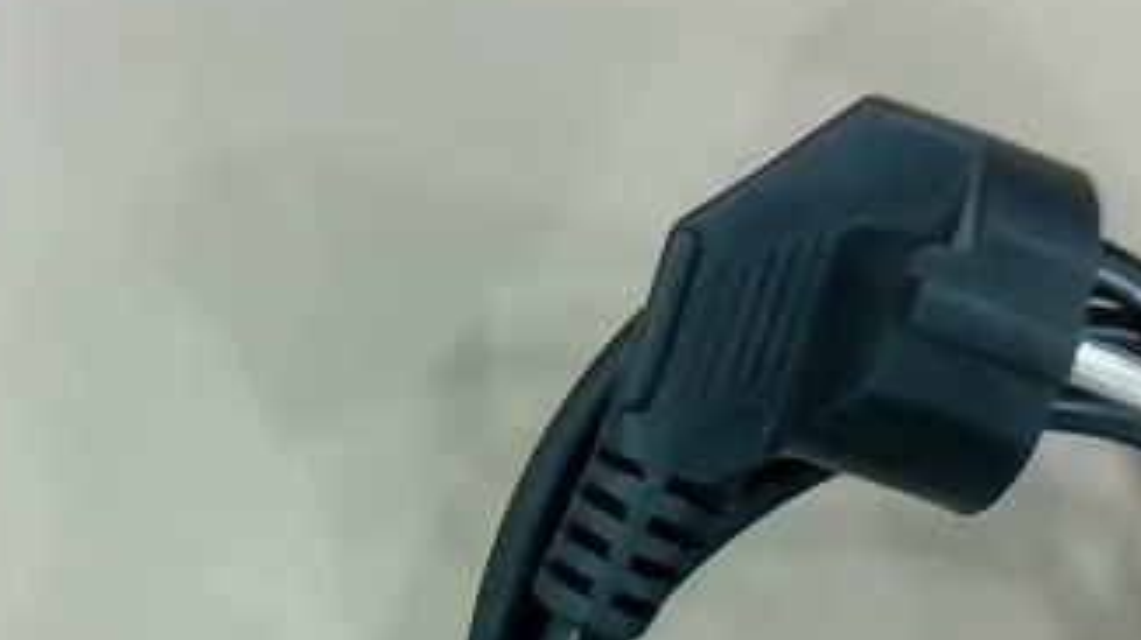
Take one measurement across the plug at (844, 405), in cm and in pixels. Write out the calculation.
Physical span ≈ 3.8 cm
Opposite edges: (637, 325), (1016, 471)
Span in pixels = √((1016 − 637)² + (471 − 325)²) = 406 px
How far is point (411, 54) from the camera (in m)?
0.176
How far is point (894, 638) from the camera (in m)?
0.198
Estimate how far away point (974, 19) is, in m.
0.170
